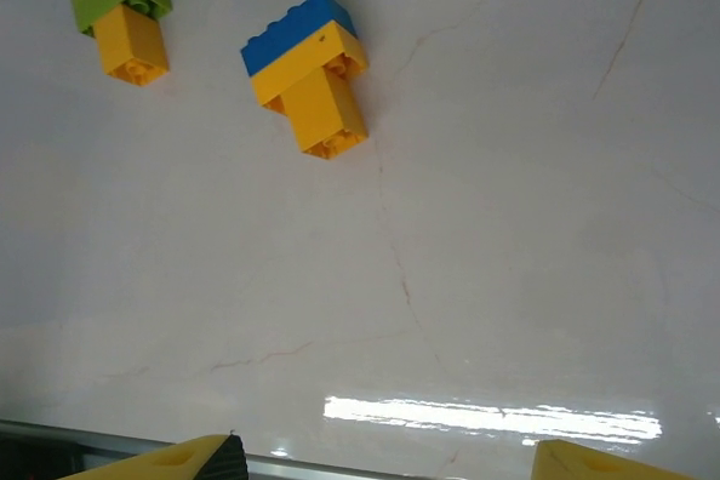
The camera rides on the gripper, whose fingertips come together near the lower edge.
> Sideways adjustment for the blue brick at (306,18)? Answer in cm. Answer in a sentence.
The arm's lateral step to align the jaws with the blue brick at (306,18) is 4.6 cm to the left.
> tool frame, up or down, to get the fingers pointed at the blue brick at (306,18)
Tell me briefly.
It's up in the gripper's frame.
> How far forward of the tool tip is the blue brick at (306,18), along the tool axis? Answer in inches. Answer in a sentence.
The axial distance from the jaws to the blue brick at (306,18) is 9.3 in.
